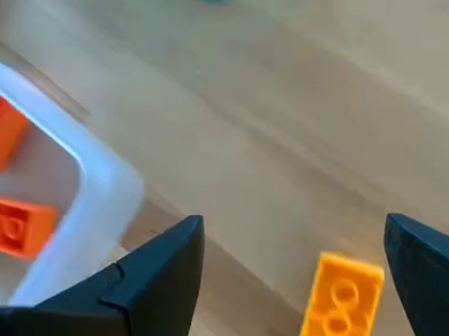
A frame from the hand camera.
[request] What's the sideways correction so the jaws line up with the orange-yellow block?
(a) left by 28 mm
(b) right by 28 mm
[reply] (b) right by 28 mm
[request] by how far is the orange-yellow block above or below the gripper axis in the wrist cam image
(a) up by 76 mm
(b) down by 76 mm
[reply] (b) down by 76 mm
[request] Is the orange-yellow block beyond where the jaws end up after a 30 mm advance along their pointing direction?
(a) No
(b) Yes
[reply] (b) Yes
